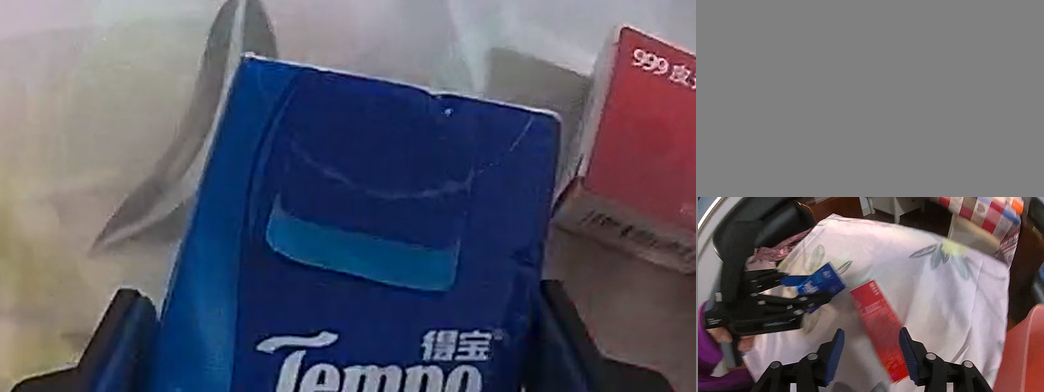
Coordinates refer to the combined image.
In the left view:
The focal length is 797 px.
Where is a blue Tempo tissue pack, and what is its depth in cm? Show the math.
Position in the image: (363, 299)
Opposite edges: (167, 288), (529, 361)
Size in pixels = √((529 - 167)² + (361 - 288)²) = 369 px
Physical size ≈ 5.2 cm
Depth = focal length × physical size / size in pixels = 797 × 5.2 / 369 = 11.2 cm
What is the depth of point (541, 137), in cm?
12.1
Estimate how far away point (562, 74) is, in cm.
18.1
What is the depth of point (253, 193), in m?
0.115
